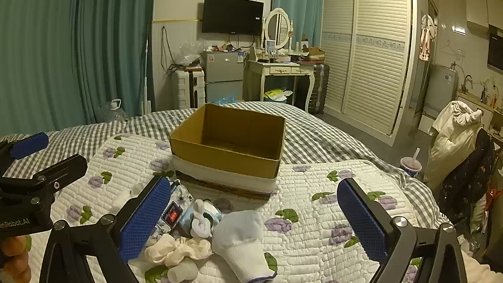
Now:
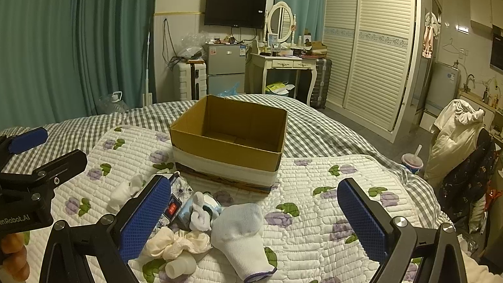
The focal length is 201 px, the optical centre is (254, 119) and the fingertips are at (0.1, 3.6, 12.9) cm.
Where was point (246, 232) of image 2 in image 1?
[246, 238]
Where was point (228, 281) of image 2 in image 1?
out of view
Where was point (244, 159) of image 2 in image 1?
[243, 166]
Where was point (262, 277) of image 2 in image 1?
[262, 282]
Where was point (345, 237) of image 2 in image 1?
[344, 241]
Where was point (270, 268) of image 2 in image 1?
[271, 273]
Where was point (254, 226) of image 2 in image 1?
[254, 232]
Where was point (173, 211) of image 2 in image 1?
[174, 218]
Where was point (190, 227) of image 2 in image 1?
[191, 233]
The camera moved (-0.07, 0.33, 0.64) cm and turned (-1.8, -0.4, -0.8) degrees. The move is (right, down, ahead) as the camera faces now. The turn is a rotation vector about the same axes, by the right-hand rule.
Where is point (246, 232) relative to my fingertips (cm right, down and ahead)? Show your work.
Match in image 1: (246, 238)
Lens distortion: too large to triangulate
Estimated depth ≈ 24.7 cm
Right of the camera ≈ -1.2 cm
Down from the camera ≈ 15.8 cm
Offset = (right, down, depth) - fingertips = (-1.2, 15.8, 24.7) - (0.1, 3.6, 12.9) = (-1.3, 12.2, 11.8) cm
Between the fingers? no
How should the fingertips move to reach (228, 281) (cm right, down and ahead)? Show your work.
Match in image 1: out of view, so can't triangulate
Estimated depth ≈ 19.9 cm
Right of the camera ≈ -3.4 cm
Down from the camera ≈ 21.5 cm
Offset = (right, down, depth) - fingertips = (-3.4, 21.5, 19.9) - (0.1, 3.6, 12.9) = (-3.5, 17.9, 7.0) cm
Between the fingers? no
